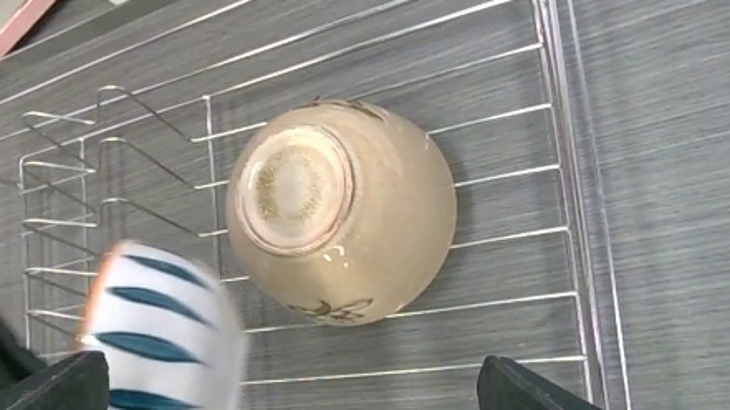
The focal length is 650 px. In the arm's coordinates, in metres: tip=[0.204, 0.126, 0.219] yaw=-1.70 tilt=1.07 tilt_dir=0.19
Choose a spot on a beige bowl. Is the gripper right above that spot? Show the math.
Beige bowl: pixel (340, 207)
Spot straight below the gripper: (496, 369)
Gap right in the picture ≈ -0.042 m
Gap up in the picture ≈ 0.068 m
Picture right, in the arm's axes = (cos(yaw), sin(yaw)) = (cos(-1.70), sin(-1.70)) = (-0.129, -0.992)
Picture up, in the arm's axes = (-sin(yaw), cos(yaw)) = (0.992, -0.129)
Move = gap right × picture right + gap up × picture up = -0.042 × (-0.129, -0.992) + 0.068 × (0.992, -0.129) = (0.073, 0.033) m
New position = tip + move = (0.204, 0.126) + (0.073, 0.033) = (0.277, 0.159) m
Length of the move = √(0.073² + 0.033²) = 0.080 m
Lined up (within 0.02 m)? 0.080 ≥ 0.02, so no
